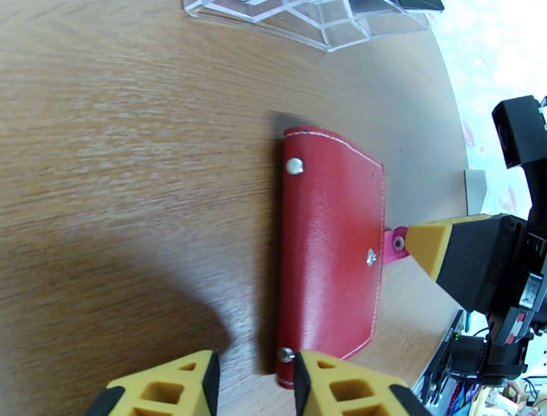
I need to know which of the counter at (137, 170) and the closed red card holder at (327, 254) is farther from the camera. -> closed red card holder
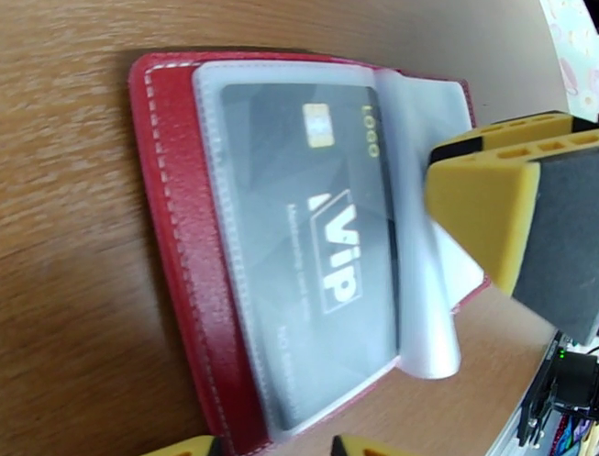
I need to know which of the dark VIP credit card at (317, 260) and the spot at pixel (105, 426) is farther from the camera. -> dark VIP credit card at (317, 260)
